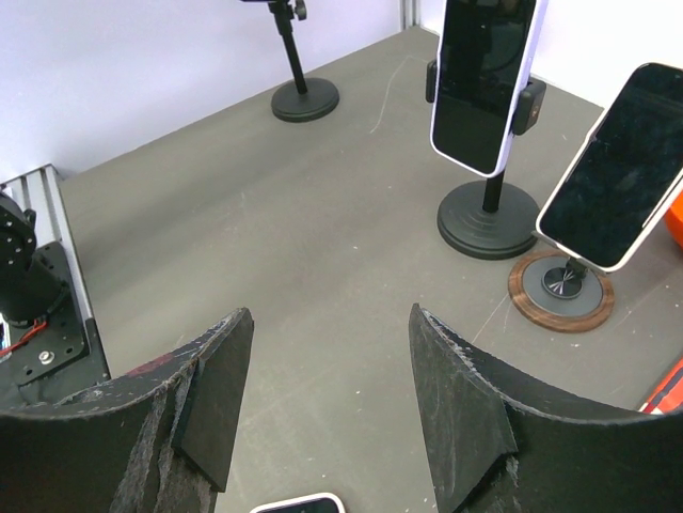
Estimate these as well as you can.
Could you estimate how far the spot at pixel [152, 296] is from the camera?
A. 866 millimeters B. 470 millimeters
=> B
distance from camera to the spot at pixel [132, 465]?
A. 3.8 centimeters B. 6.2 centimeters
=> B
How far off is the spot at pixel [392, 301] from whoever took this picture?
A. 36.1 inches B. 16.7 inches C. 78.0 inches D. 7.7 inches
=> B
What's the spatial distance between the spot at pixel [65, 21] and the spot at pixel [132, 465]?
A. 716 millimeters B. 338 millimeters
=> A
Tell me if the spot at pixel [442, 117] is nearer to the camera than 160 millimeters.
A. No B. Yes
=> A
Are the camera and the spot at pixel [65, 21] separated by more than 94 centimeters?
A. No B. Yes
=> A
